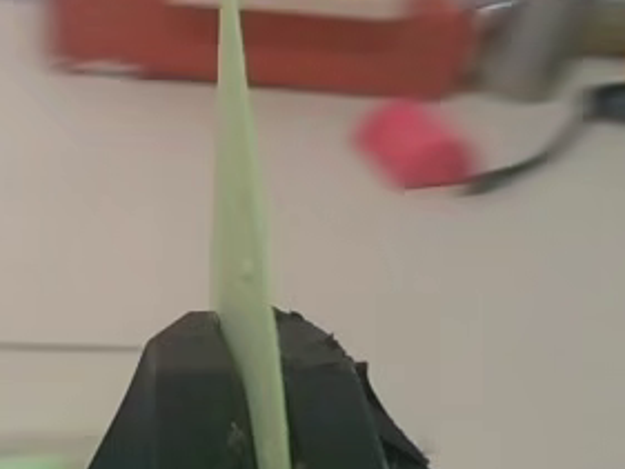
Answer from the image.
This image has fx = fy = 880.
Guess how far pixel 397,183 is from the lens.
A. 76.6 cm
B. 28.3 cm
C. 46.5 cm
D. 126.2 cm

C

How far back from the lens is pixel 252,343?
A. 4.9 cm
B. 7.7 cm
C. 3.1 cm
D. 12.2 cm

B

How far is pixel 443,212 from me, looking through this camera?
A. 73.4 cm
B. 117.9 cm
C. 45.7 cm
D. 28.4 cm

C

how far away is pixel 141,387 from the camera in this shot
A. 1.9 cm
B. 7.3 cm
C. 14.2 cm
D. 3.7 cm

B

